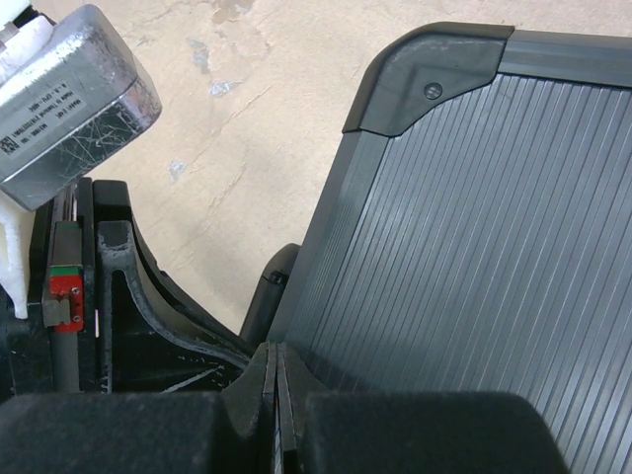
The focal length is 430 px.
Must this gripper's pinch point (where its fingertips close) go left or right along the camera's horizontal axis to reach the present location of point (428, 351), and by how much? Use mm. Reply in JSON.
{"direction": "right", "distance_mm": 48}

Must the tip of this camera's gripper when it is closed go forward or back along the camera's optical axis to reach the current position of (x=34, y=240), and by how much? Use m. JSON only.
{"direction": "back", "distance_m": 0.031}

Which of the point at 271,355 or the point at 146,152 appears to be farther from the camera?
the point at 146,152

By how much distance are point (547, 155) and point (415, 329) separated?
6.6cm

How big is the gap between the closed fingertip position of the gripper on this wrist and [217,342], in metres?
0.043

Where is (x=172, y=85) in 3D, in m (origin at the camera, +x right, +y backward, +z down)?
(-0.117, -0.340, -0.123)

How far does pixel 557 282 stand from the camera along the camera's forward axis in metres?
0.128

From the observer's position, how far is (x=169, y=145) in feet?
1.082

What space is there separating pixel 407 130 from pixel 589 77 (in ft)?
0.178

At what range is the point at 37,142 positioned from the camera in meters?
0.087

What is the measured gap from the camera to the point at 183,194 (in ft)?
1.036

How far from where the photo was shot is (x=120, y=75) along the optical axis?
9.0 cm

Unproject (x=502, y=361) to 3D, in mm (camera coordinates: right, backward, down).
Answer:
(54, -129, 37)

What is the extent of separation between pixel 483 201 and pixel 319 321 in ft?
0.219

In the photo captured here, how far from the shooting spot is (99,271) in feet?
0.393

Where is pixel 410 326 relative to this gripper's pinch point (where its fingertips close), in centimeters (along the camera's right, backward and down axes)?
(4.3, 0.5, -0.9)

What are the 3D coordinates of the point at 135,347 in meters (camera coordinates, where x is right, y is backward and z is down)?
(-0.064, -0.147, 0.039)

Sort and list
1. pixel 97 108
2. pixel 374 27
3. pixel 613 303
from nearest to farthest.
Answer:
pixel 97 108, pixel 613 303, pixel 374 27

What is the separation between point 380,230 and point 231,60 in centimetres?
23.2

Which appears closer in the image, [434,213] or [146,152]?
[434,213]

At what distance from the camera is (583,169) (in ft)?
0.427

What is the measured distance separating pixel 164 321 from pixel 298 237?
13.7 centimetres

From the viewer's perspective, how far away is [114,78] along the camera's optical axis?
88mm

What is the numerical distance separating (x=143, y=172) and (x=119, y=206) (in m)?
0.208

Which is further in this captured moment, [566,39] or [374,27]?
[374,27]

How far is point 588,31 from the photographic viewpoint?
231 mm

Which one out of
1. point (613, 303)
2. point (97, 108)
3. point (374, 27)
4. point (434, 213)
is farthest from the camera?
point (374, 27)
